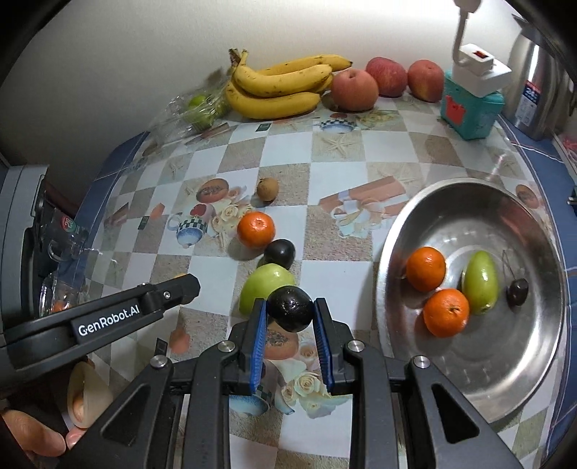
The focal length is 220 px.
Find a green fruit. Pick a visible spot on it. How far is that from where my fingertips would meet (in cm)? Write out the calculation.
Where the fingertips would meet: pixel (289, 309), depth ~ 12.9 cm
Green fruit: pixel (269, 277), depth ~ 17.4 cm
Forward = object depth - fingertip depth = 17.4 - 12.9 = 4.5 cm
Right of the fingertips ~ -1.5 cm
Down from the fingertips ~ -1.3 cm
Total distance = sqrt(forward**2 + right**2 + down**2) = sqrt(4.5**2 + (-1.5)**2 + (-1.3)**2) = 4.9 cm
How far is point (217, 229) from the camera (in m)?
0.251
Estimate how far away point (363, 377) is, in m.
0.062
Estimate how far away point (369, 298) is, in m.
0.179
